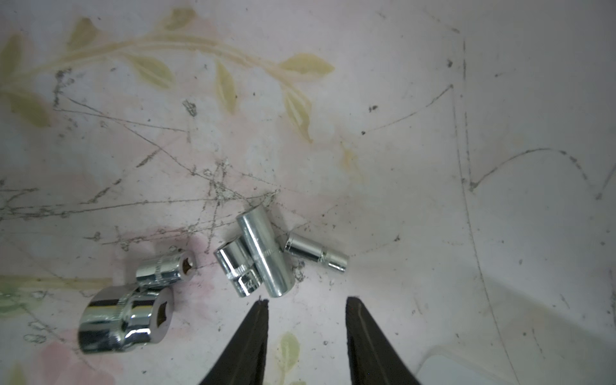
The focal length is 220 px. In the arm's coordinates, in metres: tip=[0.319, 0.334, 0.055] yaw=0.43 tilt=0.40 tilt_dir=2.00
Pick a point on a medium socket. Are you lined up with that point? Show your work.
Medium socket: at (266, 253)
Going straight down, the gripper lands at: (305, 270)
Error right in the image: about -0.022 m
Error up in the image: about 0.015 m
Image right, in the arm's axes = (cos(yaw), sin(yaw)) = (cos(0.43), sin(0.43)) = (0.909, 0.417)
Image up, in the arm's axes = (-sin(yaw), cos(yaw)) = (-0.417, 0.909)
Move = error right * image right + error up * image up = -0.022 * (0.909, 0.417) + 0.015 * (-0.417, 0.909) = (-0.026, 0.004) m
Target = tip + move = (0.319, 0.334) + (-0.026, 0.004) = (0.293, 0.338) m
Length of the move = sqrt((-0.026)^2 + 0.004^2) = 0.026 m
Lined up (within 0.02 m)? 0.026 >= 0.02, so no
